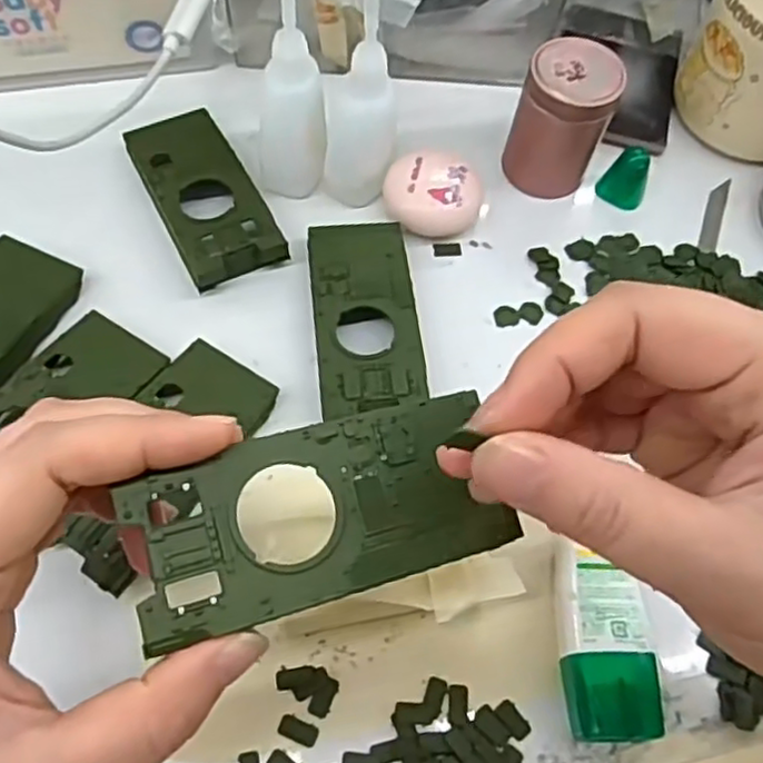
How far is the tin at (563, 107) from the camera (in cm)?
37.4
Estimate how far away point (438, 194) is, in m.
0.36
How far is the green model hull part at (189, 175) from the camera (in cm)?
36.9
